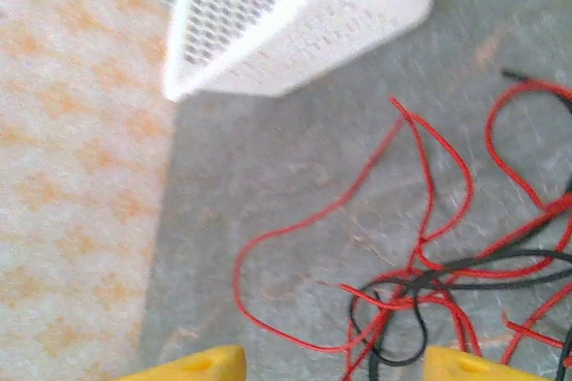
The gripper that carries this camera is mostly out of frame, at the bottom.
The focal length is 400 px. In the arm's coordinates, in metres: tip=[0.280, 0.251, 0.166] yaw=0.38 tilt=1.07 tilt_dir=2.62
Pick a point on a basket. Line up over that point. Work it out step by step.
Basket: pixel (255, 31)
Going straight down, the gripper lands at: (566, 352)
Offset right in the image ≈ -0.109 m
Offset up in the image ≈ 0.188 m
Image right, in the arm's axes = (cos(yaw), sin(yaw)) = (cos(0.38), sin(0.38)) = (0.929, 0.371)
Image up, in the arm's axes = (-sin(yaw), cos(yaw)) = (-0.371, 0.929)
Move = offset right × image right + offset up × image up = -0.109 × (0.929, 0.371) + 0.188 × (-0.371, 0.929) = (-0.171, 0.134) m
Goal = tip + move = (0.280, 0.251) + (-0.171, 0.134) = (0.109, 0.385) m
Length of the move = √((-0.171)² + 0.134²) = 0.217 m
Lined up to begin with (within 0.02 m)? 0.217 ≥ 0.02, so no
